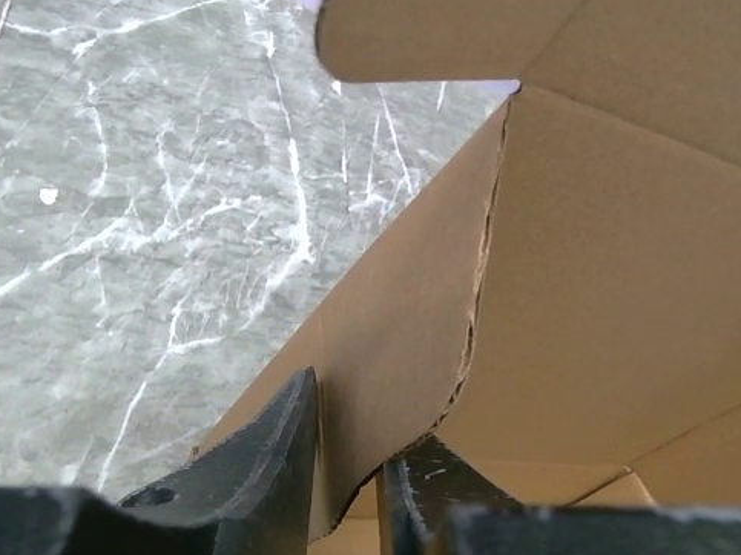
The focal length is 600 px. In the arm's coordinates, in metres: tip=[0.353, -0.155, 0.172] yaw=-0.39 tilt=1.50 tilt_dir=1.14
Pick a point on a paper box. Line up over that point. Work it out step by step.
Paper box: at (614, 304)
Where the gripper would land: (165, 534)
Offset right in the image ≈ 0.086 m
Offset up in the image ≈ 0.047 m
Image right, in the arm's axes = (cos(yaw), sin(yaw)) = (cos(-0.39), sin(-0.39)) = (0.925, -0.380)
Image up, in the arm's axes = (-sin(yaw), cos(yaw)) = (0.380, 0.925)
Move = offset right · image right + offset up · image up = 0.086 · (0.925, -0.380) + 0.047 · (0.380, 0.925) = (0.097, 0.011) m
Target = tip + move = (0.353, -0.155) + (0.097, 0.011) = (0.450, -0.144) m
Length of the move = √(0.097² + 0.011²) = 0.098 m
Lined up to begin with (within 0.02 m)? 0.098 ≥ 0.02, so no
